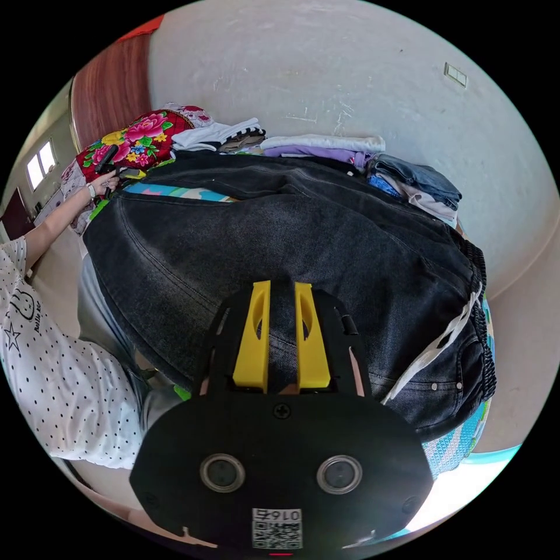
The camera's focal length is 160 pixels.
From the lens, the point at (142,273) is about 22.1 centimeters away.
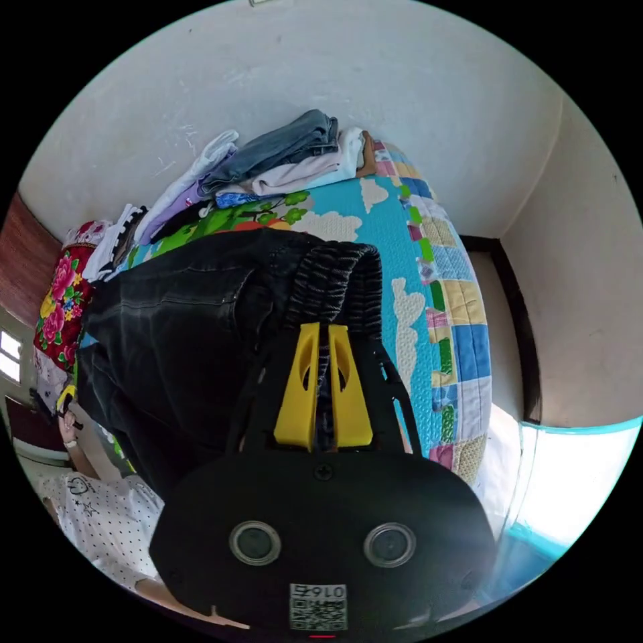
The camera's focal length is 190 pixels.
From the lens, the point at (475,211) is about 67.5 centimeters away.
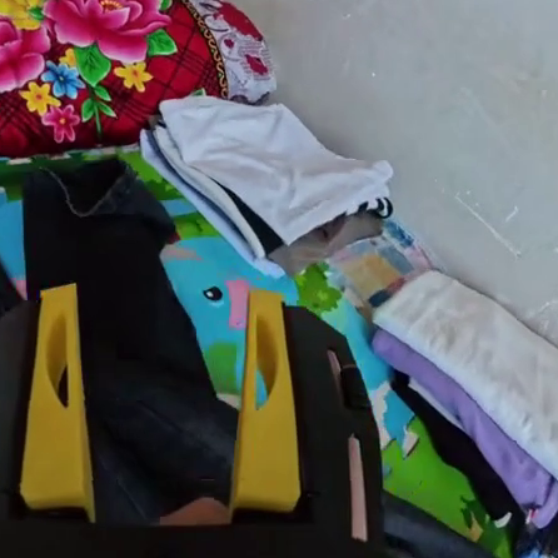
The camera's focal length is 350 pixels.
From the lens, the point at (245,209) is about 50.0 centimeters away.
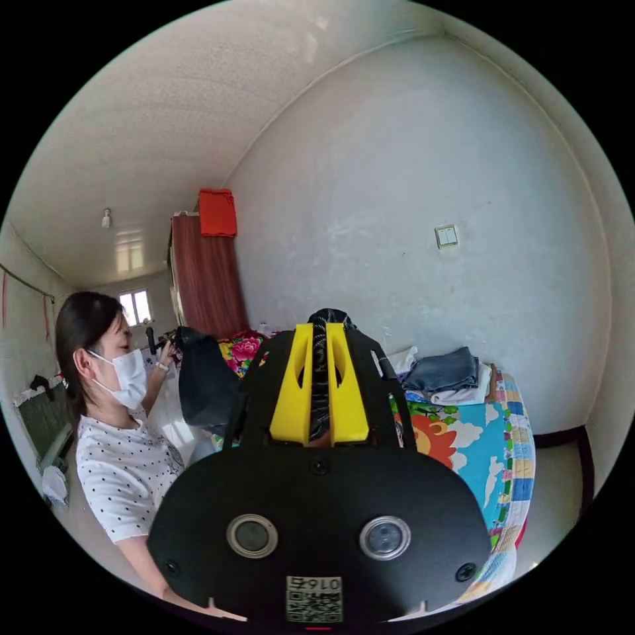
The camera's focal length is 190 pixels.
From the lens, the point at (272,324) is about 190.7 centimeters away.
